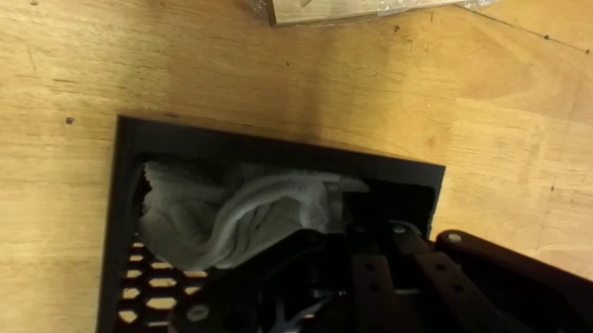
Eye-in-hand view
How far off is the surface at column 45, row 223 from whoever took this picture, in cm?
21.8 cm
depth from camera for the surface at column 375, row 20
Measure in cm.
27.3 cm
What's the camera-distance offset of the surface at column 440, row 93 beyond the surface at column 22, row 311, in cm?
8.8 cm
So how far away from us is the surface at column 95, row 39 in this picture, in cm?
20.8 cm
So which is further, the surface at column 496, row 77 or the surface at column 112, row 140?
the surface at column 496, row 77
